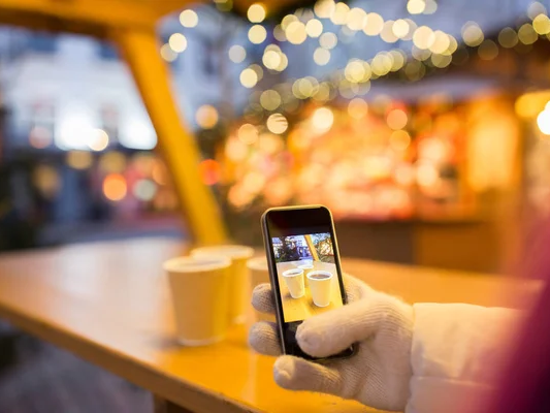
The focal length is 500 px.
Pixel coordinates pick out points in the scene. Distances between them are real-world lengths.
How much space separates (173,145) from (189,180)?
0.53 feet

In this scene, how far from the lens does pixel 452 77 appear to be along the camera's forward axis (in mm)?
4422

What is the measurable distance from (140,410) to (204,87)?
8.13 meters

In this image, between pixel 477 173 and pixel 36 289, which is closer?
pixel 36 289

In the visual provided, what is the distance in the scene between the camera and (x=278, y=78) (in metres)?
5.50

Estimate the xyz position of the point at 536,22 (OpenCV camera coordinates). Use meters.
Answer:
(1.94, -1.37, 3.66)

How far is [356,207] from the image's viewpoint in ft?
17.0

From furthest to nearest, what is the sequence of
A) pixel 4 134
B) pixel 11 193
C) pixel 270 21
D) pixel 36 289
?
1. pixel 4 134
2. pixel 11 193
3. pixel 270 21
4. pixel 36 289

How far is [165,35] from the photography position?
470cm

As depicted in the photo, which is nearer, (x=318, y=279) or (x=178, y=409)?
(x=318, y=279)

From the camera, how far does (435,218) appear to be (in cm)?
406

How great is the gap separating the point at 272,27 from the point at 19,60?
2.82 m

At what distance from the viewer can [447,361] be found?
440 millimetres

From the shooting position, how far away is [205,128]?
3.93 m

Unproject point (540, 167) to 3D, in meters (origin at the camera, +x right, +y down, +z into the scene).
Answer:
(2.26, -0.33, 4.20)

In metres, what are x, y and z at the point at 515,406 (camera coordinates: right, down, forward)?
(0.14, 0.12, 0.29)

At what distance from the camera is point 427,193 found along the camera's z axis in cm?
495

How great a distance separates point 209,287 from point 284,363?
0.28 m

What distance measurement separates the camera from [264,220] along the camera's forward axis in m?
0.54

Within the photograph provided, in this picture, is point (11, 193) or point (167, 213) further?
point (167, 213)

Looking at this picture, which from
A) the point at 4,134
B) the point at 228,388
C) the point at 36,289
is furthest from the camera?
the point at 4,134

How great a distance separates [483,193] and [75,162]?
6.69 meters

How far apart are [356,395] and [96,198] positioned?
9.84 meters
